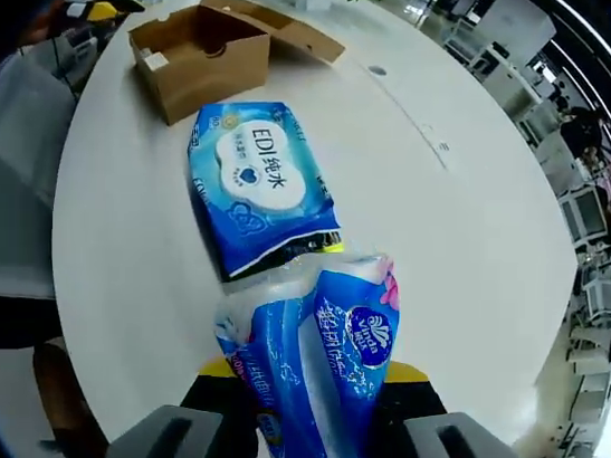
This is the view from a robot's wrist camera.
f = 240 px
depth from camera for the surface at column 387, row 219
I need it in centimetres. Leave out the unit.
25.5
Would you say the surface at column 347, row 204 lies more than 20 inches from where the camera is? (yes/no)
no
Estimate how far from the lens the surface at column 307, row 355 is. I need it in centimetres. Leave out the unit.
6.9
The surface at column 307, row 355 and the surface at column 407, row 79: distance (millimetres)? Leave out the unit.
544
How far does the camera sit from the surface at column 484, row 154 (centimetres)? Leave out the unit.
36.9
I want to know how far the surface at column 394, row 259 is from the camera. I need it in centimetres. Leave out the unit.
23.9
